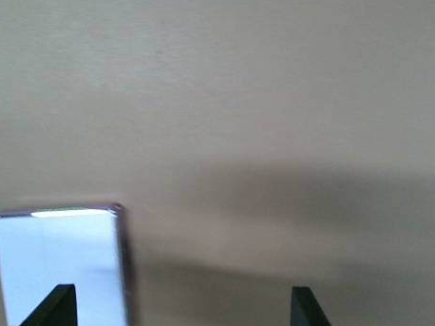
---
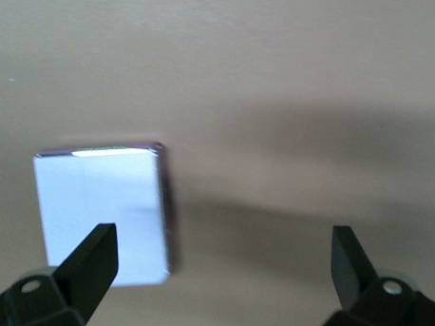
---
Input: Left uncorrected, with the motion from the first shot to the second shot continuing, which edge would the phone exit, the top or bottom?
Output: top
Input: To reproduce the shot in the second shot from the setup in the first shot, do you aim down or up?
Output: down
